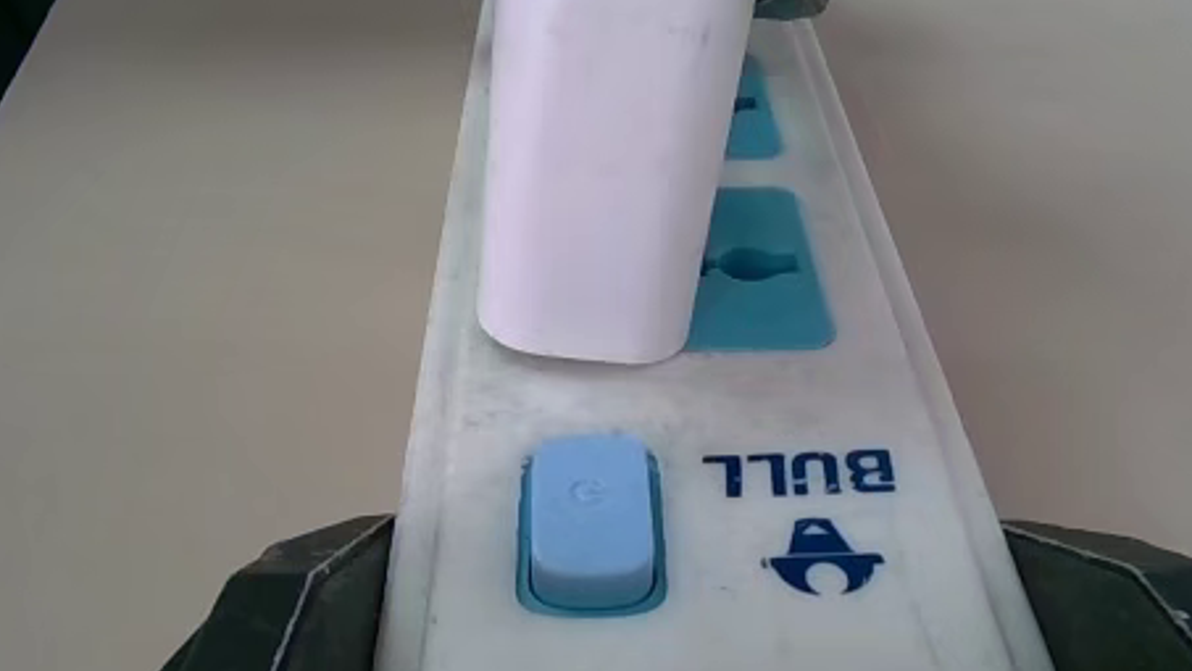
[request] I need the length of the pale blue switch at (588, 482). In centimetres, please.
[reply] 1.6 centimetres
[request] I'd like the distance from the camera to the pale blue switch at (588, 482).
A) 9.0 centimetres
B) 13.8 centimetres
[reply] A
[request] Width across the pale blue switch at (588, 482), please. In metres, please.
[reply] 0.011 metres
